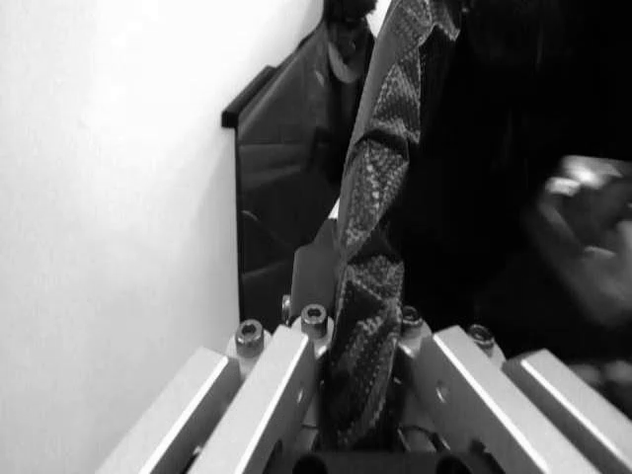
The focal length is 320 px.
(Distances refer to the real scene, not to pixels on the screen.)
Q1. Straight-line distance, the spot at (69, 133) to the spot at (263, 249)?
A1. About 246mm.

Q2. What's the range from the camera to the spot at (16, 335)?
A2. About 394mm.

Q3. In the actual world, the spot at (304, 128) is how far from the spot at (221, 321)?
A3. About 247mm.

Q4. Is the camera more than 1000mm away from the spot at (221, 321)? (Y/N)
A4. N.

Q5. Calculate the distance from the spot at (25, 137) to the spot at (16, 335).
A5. About 185mm.

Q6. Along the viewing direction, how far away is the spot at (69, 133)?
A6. About 368mm.

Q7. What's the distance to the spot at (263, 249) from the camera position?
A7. About 420mm.

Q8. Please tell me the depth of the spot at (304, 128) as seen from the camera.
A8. About 417mm.

